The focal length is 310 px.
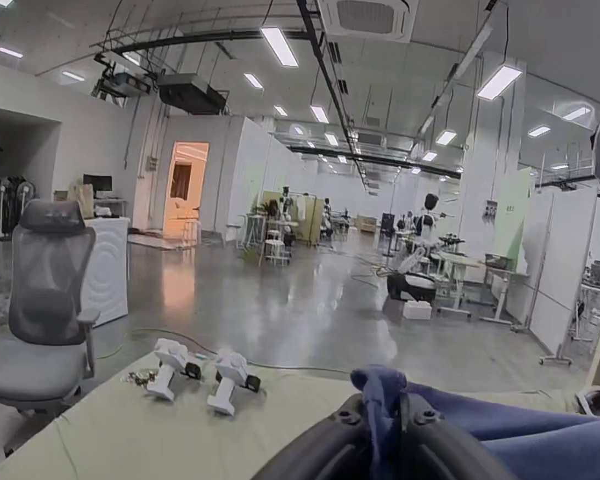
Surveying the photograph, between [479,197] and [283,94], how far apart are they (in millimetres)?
5421

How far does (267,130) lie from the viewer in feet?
26.068

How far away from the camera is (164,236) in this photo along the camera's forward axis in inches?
269.27

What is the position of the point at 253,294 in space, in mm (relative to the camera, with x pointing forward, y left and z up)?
(3841, 596, -657)

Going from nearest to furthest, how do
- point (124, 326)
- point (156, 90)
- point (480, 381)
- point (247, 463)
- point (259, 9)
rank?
point (247, 463) < point (480, 381) < point (124, 326) < point (259, 9) < point (156, 90)

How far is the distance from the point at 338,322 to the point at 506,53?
242.04 inches

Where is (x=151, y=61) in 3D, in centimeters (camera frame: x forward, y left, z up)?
(625.2, 376.6, 413.7)

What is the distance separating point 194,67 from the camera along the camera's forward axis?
6.519 m

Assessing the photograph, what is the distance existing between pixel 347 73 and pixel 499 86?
4.631 m

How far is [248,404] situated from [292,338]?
5.808ft

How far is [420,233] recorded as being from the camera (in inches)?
158.21

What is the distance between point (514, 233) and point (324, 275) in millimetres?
3096

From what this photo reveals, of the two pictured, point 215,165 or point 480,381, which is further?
point 215,165

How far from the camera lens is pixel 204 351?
7.345ft

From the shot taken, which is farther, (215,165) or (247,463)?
(215,165)

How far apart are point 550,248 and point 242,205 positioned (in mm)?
6275

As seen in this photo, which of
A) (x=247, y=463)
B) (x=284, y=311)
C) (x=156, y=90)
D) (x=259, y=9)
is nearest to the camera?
(x=247, y=463)

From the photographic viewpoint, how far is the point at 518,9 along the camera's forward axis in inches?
130.26

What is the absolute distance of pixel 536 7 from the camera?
3053 mm

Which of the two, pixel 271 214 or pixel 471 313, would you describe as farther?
pixel 271 214

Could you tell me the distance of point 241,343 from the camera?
2.480 metres

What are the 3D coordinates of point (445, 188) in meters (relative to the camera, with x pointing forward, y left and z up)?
(6.919, -3.456, 1.316)

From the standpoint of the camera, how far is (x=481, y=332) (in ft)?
9.867
